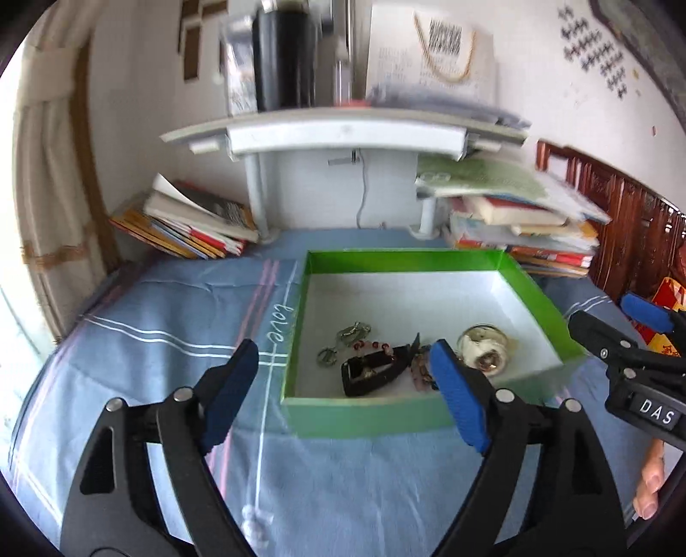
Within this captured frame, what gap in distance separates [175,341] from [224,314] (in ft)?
0.25

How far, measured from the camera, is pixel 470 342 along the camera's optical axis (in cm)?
23.8

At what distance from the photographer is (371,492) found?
0.490 feet

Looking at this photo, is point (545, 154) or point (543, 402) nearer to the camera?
point (543, 402)

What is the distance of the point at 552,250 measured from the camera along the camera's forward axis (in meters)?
0.33

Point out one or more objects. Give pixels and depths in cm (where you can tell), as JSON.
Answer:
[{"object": "white shelf", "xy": [343, 133], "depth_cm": 22.8}, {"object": "bead bracelet", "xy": [422, 371]}, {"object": "green box", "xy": [403, 256], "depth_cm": 31.9}, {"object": "cream watch", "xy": [484, 351], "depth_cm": 22.2}, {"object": "black watch", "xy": [373, 375], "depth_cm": 22.1}]

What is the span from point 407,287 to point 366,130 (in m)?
0.20

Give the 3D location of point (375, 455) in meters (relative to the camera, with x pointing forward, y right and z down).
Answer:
(0.178, 0.027, 0.152)

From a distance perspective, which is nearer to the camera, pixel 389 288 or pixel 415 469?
pixel 415 469

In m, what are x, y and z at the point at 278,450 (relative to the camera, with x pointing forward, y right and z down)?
(0.180, -0.054, 0.151)

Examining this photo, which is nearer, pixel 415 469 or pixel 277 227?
pixel 415 469

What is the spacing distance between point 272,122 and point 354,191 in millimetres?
339

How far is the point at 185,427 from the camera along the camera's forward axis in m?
0.05

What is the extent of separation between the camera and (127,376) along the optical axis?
219 mm

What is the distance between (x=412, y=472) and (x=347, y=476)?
0.173 ft

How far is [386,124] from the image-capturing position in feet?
0.73

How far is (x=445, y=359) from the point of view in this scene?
9.5 centimetres

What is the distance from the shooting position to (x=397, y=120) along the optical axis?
0.22m
